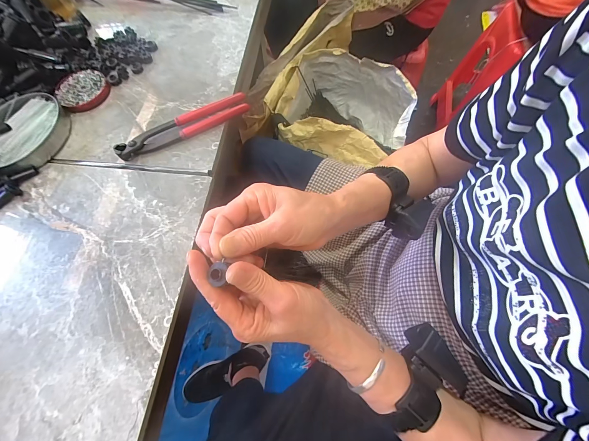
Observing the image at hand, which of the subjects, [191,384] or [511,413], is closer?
[511,413]

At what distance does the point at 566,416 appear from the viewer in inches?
7.43

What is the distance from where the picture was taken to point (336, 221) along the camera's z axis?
24.5 cm

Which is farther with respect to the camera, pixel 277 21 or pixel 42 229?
pixel 277 21

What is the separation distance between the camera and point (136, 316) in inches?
11.48

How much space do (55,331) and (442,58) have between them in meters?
2.048

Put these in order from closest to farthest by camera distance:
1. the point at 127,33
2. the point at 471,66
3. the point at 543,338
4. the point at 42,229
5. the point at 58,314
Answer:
the point at 543,338
the point at 58,314
the point at 42,229
the point at 127,33
the point at 471,66

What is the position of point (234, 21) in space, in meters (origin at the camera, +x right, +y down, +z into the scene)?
(-0.114, -0.377, 0.486)

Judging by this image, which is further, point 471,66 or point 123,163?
point 471,66

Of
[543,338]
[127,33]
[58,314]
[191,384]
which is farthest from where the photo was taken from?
[191,384]

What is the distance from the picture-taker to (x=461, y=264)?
11.49 inches

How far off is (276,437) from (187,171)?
0.401 m

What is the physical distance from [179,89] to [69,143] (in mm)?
184

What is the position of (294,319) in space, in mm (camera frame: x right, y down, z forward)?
(0, 84, 216)

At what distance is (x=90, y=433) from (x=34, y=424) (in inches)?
2.36

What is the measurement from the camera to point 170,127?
384mm

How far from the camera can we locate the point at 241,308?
21.5 cm

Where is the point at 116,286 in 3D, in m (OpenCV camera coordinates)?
(-0.211, 0.079, 0.305)

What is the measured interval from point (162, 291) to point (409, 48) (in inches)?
37.68

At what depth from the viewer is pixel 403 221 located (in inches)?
11.37

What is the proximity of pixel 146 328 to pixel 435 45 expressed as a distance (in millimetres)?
2001

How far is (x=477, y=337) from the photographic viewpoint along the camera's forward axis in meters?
0.252

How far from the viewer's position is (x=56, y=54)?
17.15 inches
